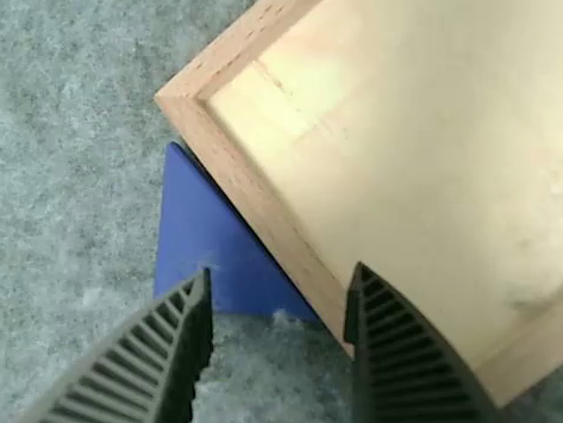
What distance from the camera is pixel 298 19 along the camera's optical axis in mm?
146

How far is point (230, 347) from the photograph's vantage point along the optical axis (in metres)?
0.14

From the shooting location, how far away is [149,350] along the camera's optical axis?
3.83 inches

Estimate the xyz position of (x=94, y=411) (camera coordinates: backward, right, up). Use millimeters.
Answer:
(-84, -30, -32)

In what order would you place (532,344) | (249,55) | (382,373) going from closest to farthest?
(382,373)
(532,344)
(249,55)

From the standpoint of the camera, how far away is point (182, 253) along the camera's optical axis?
0.14 metres

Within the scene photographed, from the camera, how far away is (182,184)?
14.2 centimetres

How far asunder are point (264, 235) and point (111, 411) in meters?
0.06

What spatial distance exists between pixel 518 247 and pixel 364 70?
0.06 meters

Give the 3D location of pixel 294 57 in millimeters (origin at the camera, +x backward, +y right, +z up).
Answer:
(-147, 3, 41)

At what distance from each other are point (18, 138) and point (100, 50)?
3.8cm

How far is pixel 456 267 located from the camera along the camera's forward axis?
134 millimetres

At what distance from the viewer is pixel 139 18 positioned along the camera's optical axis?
16.2 cm

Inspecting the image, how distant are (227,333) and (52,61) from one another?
0.10 metres

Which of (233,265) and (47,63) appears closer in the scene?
(233,265)

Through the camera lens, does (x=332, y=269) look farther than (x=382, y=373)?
Yes

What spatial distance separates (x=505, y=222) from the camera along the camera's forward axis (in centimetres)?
13.2

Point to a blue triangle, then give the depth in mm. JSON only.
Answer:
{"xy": [199, 246], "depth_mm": 140}
